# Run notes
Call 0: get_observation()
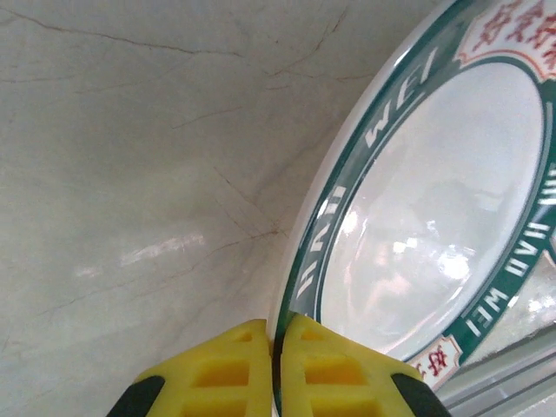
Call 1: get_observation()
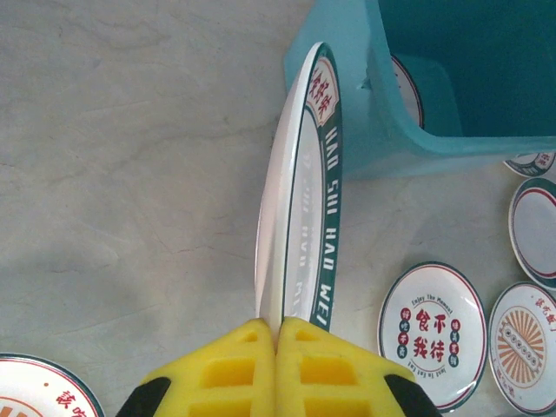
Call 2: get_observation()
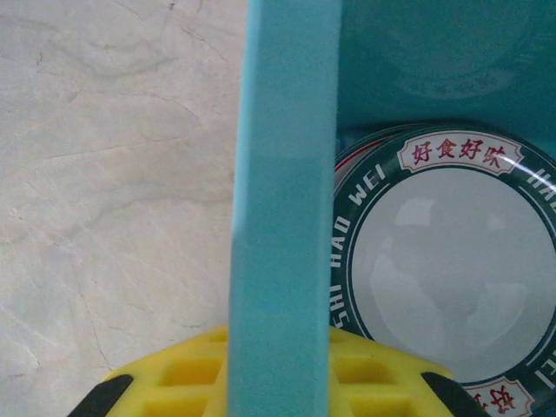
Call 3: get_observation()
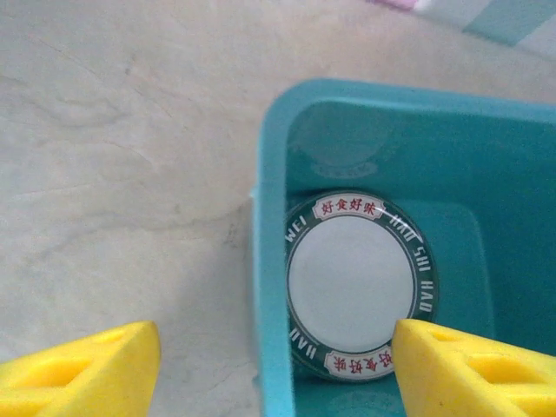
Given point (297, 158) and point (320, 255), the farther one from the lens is point (320, 255).
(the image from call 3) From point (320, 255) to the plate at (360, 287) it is 2.0 inches.
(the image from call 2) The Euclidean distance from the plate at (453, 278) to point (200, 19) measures 10.9 inches.
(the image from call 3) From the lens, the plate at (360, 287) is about 13.3 inches away.
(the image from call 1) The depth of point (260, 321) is 3.4 inches.
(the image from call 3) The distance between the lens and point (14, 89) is 12.8 inches.
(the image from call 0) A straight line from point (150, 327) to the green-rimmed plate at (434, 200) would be 5.2 inches long.
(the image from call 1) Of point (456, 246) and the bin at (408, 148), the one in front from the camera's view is the bin at (408, 148).
